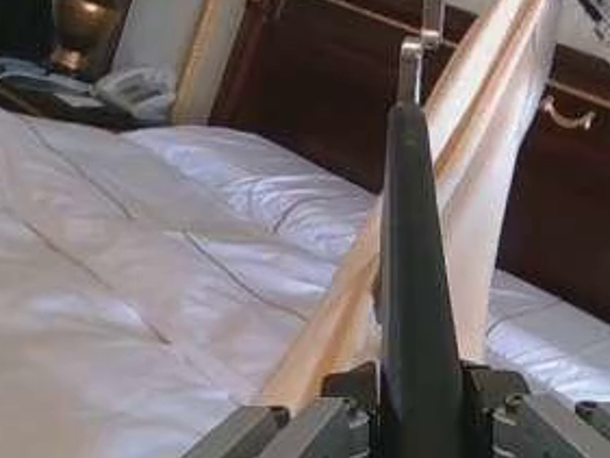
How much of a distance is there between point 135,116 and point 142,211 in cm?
105.4

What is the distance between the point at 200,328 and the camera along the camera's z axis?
3.923ft

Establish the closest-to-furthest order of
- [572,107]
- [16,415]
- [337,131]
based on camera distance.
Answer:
[16,415] < [572,107] < [337,131]

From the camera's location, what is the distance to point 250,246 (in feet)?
4.809

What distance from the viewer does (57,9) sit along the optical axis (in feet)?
8.929

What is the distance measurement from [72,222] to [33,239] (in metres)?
0.068

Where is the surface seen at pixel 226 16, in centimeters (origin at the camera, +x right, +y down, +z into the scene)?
(-24.0, -66.4, 266.5)

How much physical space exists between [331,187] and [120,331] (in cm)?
105.0

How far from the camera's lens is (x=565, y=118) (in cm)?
192.0

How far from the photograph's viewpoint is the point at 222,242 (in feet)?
4.717

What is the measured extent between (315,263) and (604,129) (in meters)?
0.804

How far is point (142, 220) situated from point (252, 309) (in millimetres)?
312

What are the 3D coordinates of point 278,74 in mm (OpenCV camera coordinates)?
(-72, -446, 2470)

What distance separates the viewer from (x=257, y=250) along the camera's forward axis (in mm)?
1450

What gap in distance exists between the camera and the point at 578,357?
1518 mm

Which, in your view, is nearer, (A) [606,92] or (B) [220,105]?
(A) [606,92]

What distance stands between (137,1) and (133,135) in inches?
38.14

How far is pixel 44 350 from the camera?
1049 mm

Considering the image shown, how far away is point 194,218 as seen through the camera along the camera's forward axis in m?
1.564

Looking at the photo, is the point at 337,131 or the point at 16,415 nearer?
the point at 16,415

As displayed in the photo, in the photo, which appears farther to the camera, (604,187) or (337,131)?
(337,131)

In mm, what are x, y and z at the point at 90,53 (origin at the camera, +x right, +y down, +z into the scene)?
(-686, -568, 2788)

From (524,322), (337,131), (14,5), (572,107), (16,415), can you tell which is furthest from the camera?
(14,5)
